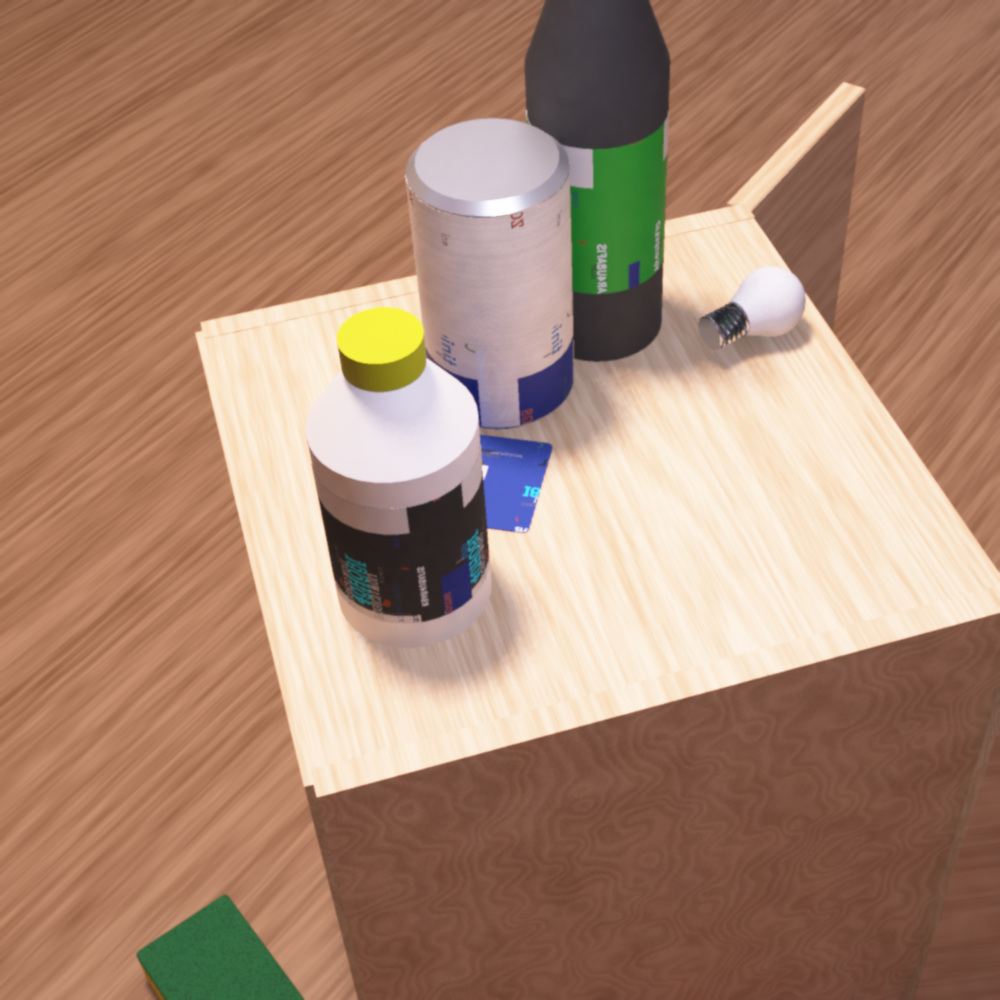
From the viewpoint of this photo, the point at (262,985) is 40.0 inches away.
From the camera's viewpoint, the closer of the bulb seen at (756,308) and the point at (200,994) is the bulb seen at (756,308).
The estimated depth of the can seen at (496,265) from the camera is 24.4 inches.
